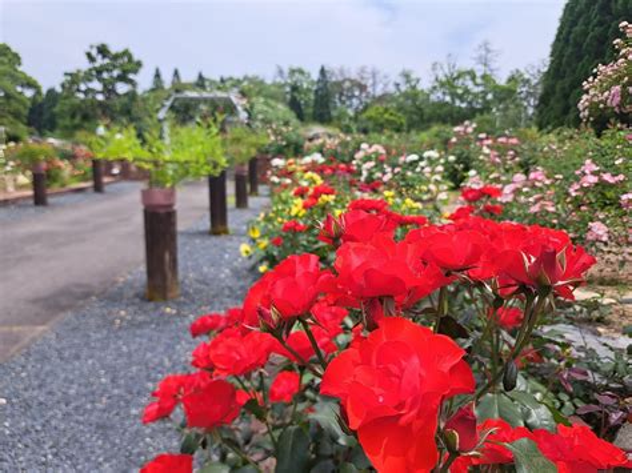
the thorny stem seen at x=519, y=339/the spot at pixel x=627, y=21 farther from lens = spot at pixel x=627, y=21
estimated depth of the red rose bloom seen at x=286, y=289 (cm) = 67.4
measured depth of the red rose seen at x=386, y=271 (cm) = 63.2
the spot at pixel x=440, y=251 camera distance (cm) = 65.9
viewer distance to the spot at pixel x=424, y=384 (cm) = 59.2
depth at the spot at pixel x=4, y=105 (cm) = 86.5
point-to-point distance the red rose seen at x=386, y=271–the red rose bloom seen at x=286, y=289 (cm) = 8.8
